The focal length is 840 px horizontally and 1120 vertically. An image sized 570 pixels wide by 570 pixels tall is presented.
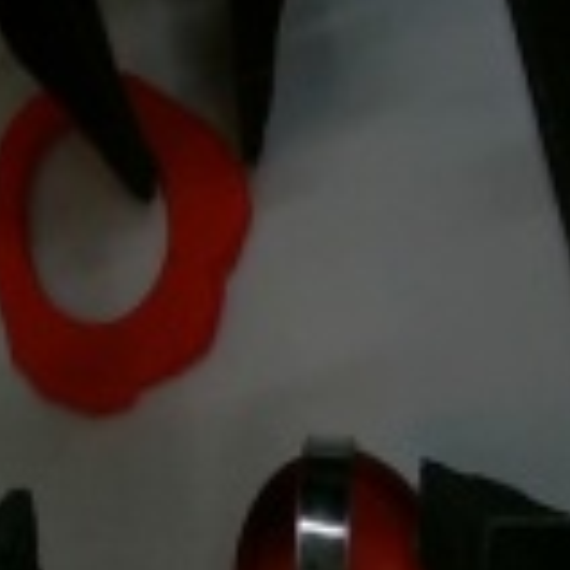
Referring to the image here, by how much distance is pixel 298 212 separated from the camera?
0.904 feet

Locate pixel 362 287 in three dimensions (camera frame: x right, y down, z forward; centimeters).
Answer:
(2.4, 0.1, 26.7)

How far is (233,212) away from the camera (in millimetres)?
274

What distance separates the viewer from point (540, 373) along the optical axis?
255mm

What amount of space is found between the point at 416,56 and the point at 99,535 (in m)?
0.153

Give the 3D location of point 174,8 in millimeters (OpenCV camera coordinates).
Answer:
(-39, -71, 298)

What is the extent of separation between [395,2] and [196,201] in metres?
0.081

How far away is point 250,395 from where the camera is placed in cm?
26.4

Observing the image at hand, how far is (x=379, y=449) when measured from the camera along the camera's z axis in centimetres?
25.5

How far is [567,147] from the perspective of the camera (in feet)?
0.886

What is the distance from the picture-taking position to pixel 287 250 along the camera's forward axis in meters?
0.273

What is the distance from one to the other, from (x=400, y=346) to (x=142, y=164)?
3.57 inches

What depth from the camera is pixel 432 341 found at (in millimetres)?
261

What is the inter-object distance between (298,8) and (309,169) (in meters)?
0.044

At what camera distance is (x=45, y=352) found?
0.893ft

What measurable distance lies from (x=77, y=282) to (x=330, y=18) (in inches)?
4.17

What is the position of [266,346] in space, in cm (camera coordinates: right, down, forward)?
(-0.6, 1.5, 26.7)
